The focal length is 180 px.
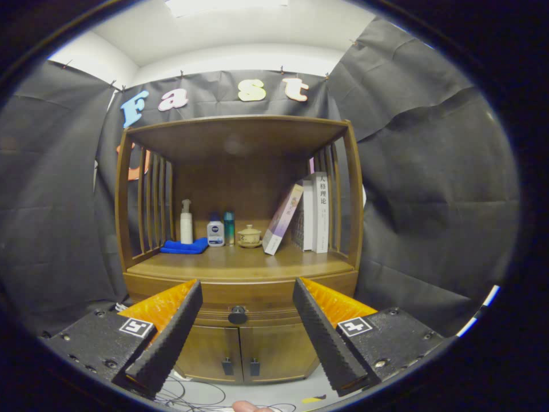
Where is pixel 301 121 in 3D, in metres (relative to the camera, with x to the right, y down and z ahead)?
(0.067, -0.219, 0.377)

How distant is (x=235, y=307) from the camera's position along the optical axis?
12.40 inches

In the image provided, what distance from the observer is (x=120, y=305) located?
67.5cm

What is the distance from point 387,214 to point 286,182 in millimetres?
570

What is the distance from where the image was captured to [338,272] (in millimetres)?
365

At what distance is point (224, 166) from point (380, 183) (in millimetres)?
760

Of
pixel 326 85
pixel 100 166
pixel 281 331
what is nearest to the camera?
pixel 281 331

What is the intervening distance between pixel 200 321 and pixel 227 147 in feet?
1.792

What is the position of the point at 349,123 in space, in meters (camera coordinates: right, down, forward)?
(0.196, -0.234, 0.388)

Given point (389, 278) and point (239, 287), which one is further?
point (389, 278)

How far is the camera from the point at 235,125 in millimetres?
381

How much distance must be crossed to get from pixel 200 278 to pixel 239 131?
15.69 inches

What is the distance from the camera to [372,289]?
0.780 metres

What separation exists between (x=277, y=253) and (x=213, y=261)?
18.6cm

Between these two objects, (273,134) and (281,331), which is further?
(273,134)

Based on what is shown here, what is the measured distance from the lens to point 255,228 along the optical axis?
67.3cm

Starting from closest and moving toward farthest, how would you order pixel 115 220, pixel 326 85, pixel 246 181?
pixel 115 220, pixel 246 181, pixel 326 85

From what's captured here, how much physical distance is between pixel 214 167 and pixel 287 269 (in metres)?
0.495

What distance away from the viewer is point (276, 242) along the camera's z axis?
0.510 meters

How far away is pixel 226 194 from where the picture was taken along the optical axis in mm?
664

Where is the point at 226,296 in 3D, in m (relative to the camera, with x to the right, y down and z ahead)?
(-0.090, 0.206, 0.316)

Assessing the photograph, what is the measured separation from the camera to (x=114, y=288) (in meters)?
0.756

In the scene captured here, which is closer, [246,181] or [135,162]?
[246,181]
